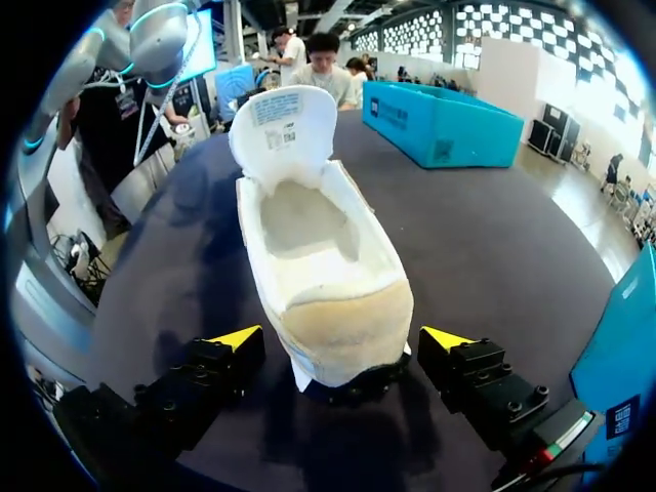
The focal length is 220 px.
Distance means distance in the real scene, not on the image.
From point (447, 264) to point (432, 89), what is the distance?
0.68 metres

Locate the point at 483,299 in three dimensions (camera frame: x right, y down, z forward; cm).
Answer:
(14.7, 5.0, 18.7)

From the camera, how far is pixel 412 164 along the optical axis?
0.38m

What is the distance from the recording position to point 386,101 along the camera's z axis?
411 mm

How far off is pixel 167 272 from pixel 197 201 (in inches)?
6.71

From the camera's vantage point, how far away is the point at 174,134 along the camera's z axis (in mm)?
2555

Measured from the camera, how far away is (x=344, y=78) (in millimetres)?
1187

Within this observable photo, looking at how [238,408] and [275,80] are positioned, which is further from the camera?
[275,80]

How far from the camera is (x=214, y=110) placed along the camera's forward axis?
302.2 cm

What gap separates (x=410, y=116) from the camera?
345 mm

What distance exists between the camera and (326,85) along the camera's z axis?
3.768 ft

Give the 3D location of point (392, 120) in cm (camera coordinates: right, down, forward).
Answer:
(11.4, -30.2, 42.0)

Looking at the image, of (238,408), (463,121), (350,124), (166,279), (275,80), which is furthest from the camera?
(275,80)

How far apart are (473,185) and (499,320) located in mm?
266

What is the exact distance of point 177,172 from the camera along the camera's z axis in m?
0.47

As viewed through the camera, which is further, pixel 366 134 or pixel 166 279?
pixel 366 134

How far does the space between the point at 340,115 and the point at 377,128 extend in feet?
0.82
